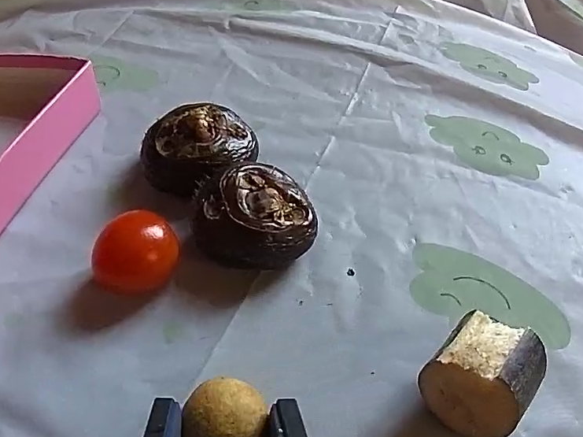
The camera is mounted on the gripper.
To swap the small tan round fruit at pixel column 223, row 412 and the cut stub at pixel column 481, row 381, which way should someone at the camera slide the cut stub at pixel column 481, row 381, left or right?
Options: left | right
left
If you number the objects in this photo along a horizontal line so that the cherry tomato at pixel column 136, row 253 gets a larger number than the cut stub at pixel column 481, row 381, do you start counting from the left or right?
Options: right | left
right
Mirror this picture across its horizontal midline: is the cherry tomato at pixel column 136, row 253 now right or left of centre?
Options: left | right
left
